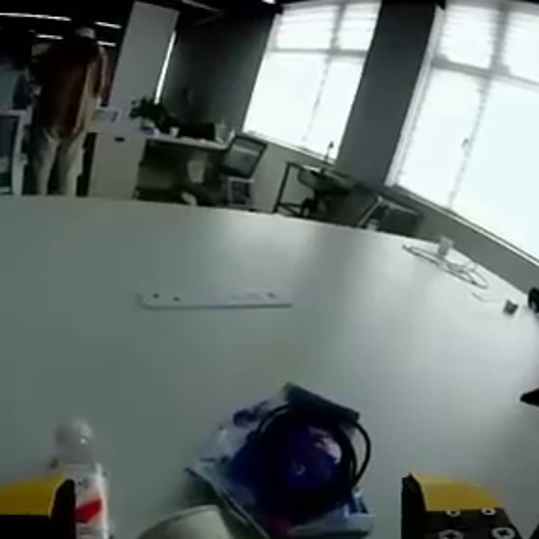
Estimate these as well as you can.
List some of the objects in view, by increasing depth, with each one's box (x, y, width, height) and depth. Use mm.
black cable: [248, 405, 123, 117]; 360 mm
white power strip: [138, 289, 155, 21]; 611 mm
white cable: [403, 244, 86, 45]; 1549 mm
office chair: [360, 196, 62, 41]; 2470 mm
office chair: [181, 134, 86, 75]; 3072 mm
green potted plant: [129, 97, 44, 35]; 3327 mm

